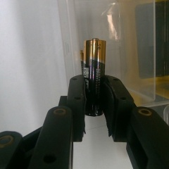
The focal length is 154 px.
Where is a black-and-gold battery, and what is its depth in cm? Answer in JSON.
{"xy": [95, 70], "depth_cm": 8.7}
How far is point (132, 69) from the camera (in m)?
0.22
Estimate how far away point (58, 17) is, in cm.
21.0
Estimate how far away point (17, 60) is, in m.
0.21
